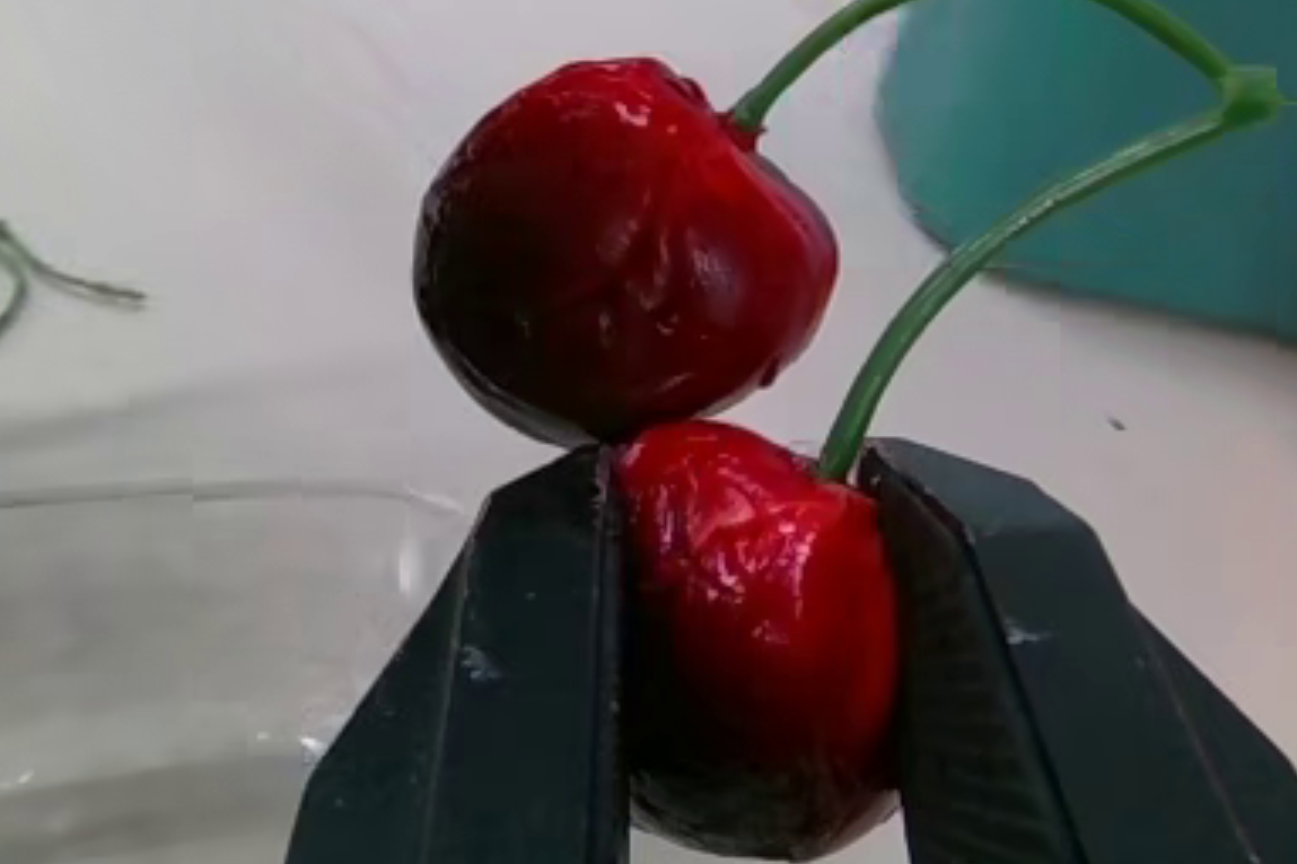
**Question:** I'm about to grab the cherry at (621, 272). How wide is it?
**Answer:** approximately 2.7 cm

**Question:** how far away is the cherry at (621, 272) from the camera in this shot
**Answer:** approximately 9.1 cm

